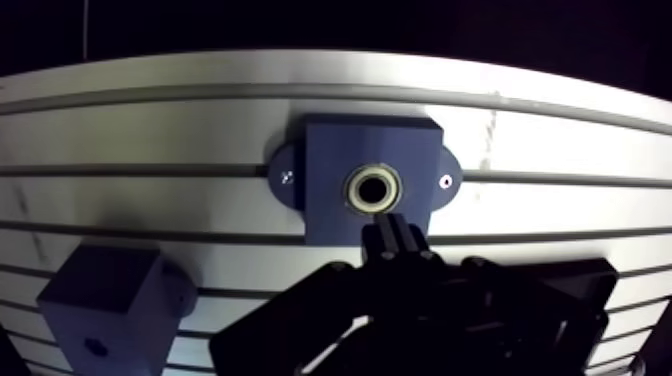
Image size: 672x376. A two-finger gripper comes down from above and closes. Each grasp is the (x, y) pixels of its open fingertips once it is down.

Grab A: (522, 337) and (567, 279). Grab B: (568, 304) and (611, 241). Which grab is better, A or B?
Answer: B

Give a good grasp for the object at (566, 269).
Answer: [[560, 292], [595, 248]]

